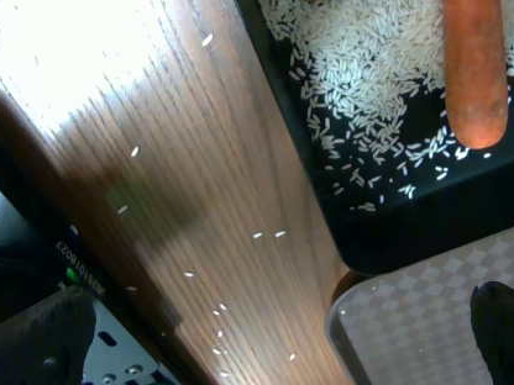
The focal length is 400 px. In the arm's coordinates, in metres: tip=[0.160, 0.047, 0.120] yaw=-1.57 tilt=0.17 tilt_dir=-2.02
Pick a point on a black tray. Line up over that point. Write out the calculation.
Black tray: at (507, 188)
Spot straight below the gripper: (243, 100)
Error right in the image: about 0.158 m
Error up in the image: about -0.058 m
Image right, in the arm's axes = (cos(yaw), sin(yaw)) = (cos(-1.57), sin(-1.57)) = (0.001, -1.000)
Image up, in the arm's axes = (-sin(yaw), cos(yaw)) = (1.000, 0.001)
Move = error right * image right + error up * image up = 0.158 * (0.001, -1.000) + (-0.058) * (1.000, 0.001) = (-0.058, -0.158) m
New position = tip + move = (0.160, 0.047) + (-0.058, -0.158) = (0.102, -0.111) m
Length of the move = sqrt((-0.058)^2 + (-0.158)^2) = 0.168 m
Lined up before moving (within 0.02 m)? 0.168 >= 0.02, so no
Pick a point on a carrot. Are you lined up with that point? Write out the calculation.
Carrot: at (476, 90)
Spot straight below the gripper: (243, 100)
Error right in the image: about 0.109 m
Error up in the image: about 0.012 m
Image right, in the arm's axes = (cos(yaw), sin(yaw)) = (cos(-1.57), sin(-1.57)) = (0.001, -1.000)
Image up, in the arm's axes = (-sin(yaw), cos(yaw)) = (1.000, 0.001)
Move = error right * image right + error up * image up = 0.109 * (0.001, -1.000) + 0.012 * (1.000, 0.001) = (0.012, -0.109) m
New position = tip + move = (0.160, 0.047) + (0.012, -0.109) = (0.172, -0.062) m
Length of the move = sqrt(0.012^2 + (-0.109)^2) = 0.110 m
Lined up (within 0.02 m)? 0.110 >= 0.02, so no
